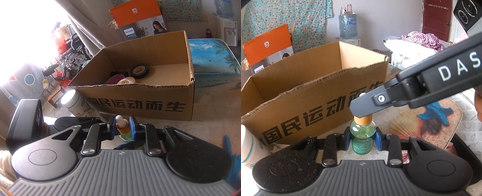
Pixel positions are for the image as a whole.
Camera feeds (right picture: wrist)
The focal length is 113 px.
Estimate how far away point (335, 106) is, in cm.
18.5
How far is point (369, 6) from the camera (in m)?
1.38
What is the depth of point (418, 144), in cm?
8.1
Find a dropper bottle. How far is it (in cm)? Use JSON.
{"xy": [362, 135], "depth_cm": 12.2}
